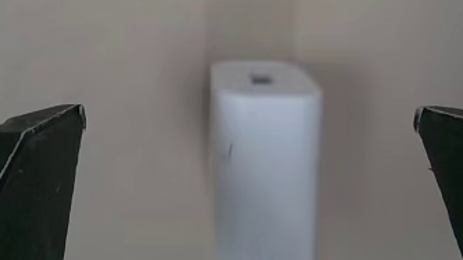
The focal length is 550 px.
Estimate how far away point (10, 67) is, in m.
0.146
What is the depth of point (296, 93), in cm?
11.6
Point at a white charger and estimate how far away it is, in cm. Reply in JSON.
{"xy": [264, 175], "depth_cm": 11.6}
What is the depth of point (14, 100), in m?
0.148
